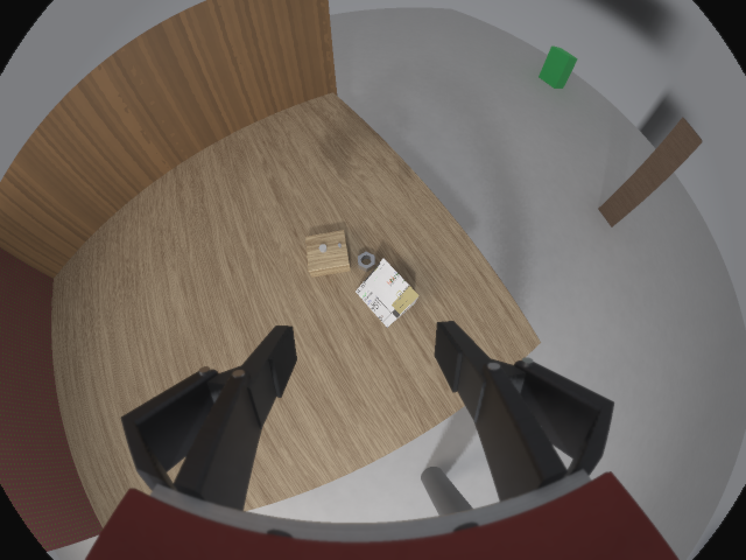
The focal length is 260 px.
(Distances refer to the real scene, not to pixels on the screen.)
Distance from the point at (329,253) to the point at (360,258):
4.9 centimeters
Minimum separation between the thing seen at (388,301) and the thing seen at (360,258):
1.1 centimeters
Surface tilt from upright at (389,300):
52°
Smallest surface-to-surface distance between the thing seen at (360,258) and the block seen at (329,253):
1.3 centimeters
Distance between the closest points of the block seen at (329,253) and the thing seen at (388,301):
3.1 centimeters
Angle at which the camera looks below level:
69°
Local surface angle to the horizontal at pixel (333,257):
0°
